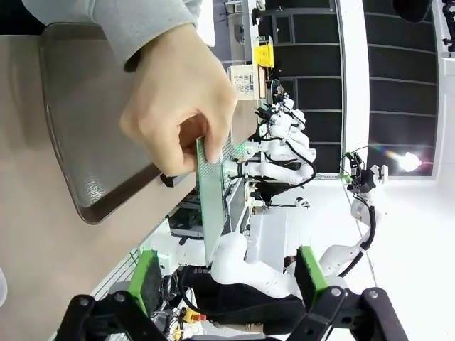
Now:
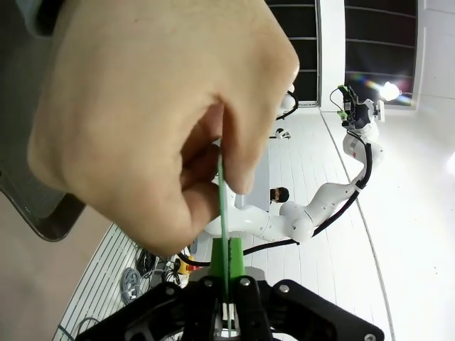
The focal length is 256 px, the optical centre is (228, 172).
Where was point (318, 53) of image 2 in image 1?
[343, 126]
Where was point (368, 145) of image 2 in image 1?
[372, 207]
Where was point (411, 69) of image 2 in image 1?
[433, 138]
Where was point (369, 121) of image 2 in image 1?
[374, 186]
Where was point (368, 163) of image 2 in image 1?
[372, 224]
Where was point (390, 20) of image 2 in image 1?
[412, 90]
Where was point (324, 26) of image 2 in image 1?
[349, 98]
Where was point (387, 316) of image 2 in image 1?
out of view
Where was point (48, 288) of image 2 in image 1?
[60, 291]
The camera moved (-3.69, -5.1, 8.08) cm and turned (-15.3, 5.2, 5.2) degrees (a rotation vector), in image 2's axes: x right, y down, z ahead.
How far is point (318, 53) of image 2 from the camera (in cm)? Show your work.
Same point in image 1: (343, 126)
Lens distortion: too large to triangulate
Depth by eye ≈ 542.3 cm
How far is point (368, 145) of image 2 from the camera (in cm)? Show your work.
Same point in image 1: (372, 207)
Lens distortion: too large to triangulate
Depth by eye ≈ 80.7 cm
